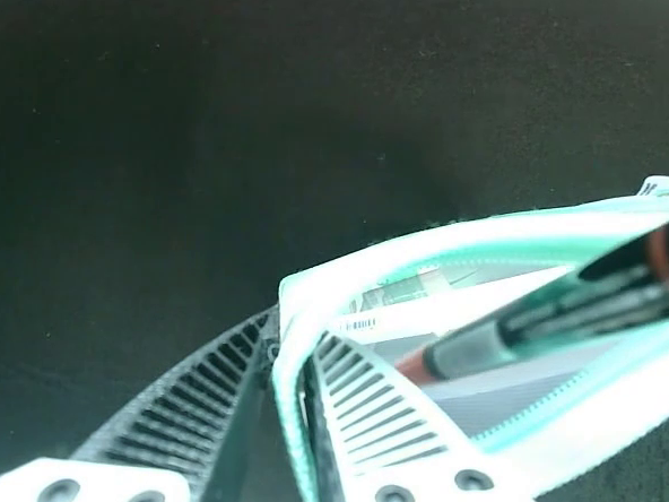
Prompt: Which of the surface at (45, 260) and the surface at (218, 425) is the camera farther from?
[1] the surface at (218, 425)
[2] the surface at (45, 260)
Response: [2] the surface at (45, 260)

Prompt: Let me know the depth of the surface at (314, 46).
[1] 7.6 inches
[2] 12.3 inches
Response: [2] 12.3 inches

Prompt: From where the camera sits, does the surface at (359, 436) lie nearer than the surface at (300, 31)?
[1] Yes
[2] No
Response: [1] Yes

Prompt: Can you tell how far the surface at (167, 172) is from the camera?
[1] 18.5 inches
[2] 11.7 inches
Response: [2] 11.7 inches

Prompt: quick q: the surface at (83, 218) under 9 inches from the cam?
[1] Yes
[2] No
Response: [2] No

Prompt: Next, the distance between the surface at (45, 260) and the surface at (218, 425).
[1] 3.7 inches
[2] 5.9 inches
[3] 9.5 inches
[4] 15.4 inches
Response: [3] 9.5 inches

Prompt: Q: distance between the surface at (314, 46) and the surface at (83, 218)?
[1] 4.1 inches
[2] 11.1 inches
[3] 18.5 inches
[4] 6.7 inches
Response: [4] 6.7 inches

